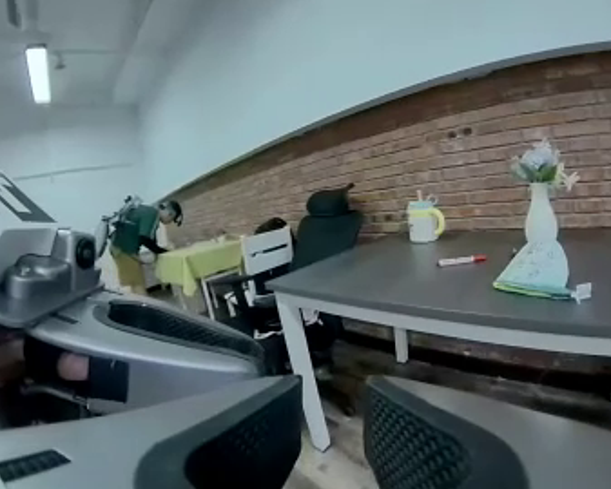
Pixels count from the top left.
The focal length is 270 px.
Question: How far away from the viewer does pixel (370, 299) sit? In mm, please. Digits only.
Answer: 599

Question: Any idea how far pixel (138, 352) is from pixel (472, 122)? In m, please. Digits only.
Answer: 1.321

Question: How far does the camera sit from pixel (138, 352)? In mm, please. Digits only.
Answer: 104

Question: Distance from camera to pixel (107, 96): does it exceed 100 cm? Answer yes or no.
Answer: yes

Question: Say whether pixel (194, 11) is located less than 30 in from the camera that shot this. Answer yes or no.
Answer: no

